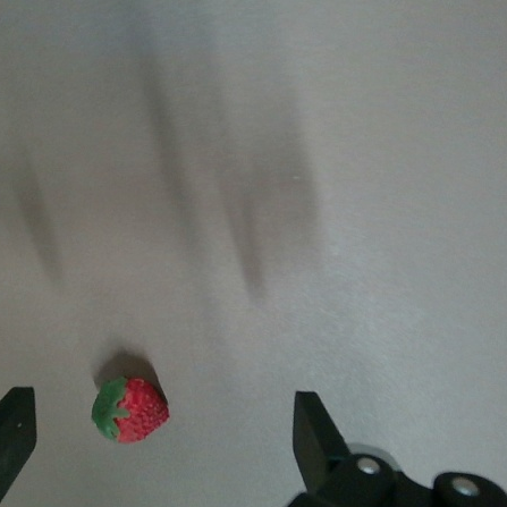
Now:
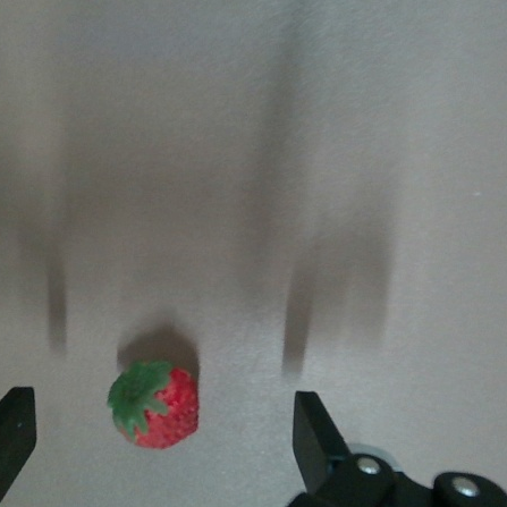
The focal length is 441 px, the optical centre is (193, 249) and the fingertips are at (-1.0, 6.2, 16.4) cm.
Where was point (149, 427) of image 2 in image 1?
[120, 429]
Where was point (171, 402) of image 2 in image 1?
[131, 405]
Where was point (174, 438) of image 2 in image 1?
[144, 430]
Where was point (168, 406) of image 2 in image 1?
[129, 410]
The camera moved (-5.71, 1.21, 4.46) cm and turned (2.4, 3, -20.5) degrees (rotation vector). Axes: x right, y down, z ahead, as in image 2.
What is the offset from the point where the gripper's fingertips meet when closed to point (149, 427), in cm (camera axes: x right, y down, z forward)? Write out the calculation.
Same point in image 1: (120, 429)
Lens distortion: small
With the camera's turn undone = (120, 429) rotated by (-2.4, -3, 20.5) degrees = (31, 411)
Shift in x = 31 - 149 = -118 px
Pixels from centre = 31 - 193 = -162 px
Depth = (focal length * move right - pixels from centre * move ahead) / shift = (441 * (-5.71) - (-162) * 4.46) / (-118) = (-2518.11 - (-722.52)) / (-118) = -1795.59 / (-118) = 15.2 cm
Right of the camera = (x - centre x) * depth / focal length = (149 - 193) * 15.2 / 441 = -1.5 cm
Down from the camera = (y - centre y) * depth / focal length = (427 - 249) * 15.2 / 441 = 6.1 cm
From the fingertips = (right, down, depth) - fingertips = (-1.5, 6.1, 15.2) - (-1.0, 6.2, 16.4) = (-0.5, -0.1, -1.2) cm
Would closing now pinch that exact spot? yes
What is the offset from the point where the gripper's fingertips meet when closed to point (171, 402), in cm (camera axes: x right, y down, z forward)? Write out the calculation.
Same point in image 1: (131, 405)
Lens distortion: small
With the camera's turn undone = (131, 405) rotated by (-2.4, -3, 20.5) degrees = (51, 391)
Shift in x = 51 - 171 = -120 px
Pixels from centre = 51 - 193 = -142 px
Depth = (focal length * move right - pixels from centre * move ahead) / shift = (441 * (-5.71) - (-142) * 4.46) / (-120) = (-2518.11 - (-633.32)) / (-120) = -1884.79 / (-120) = 15.7 cm
Right of the camera = (x - centre x) * depth / focal length = (171 - 193) * 15.7 / 441 = -0.8 cm
Down from the camera = (y - centre y) * depth / focal length = (402 - 249) * 15.7 / 441 = 5.4 cm
From the fingertips = (right, down, depth) - fingertips = (-0.8, 5.4, 15.7) - (-1.0, 6.2, 16.4) = (0.2, -0.8, -0.7) cm
Would closing now pinch that exact spot? yes
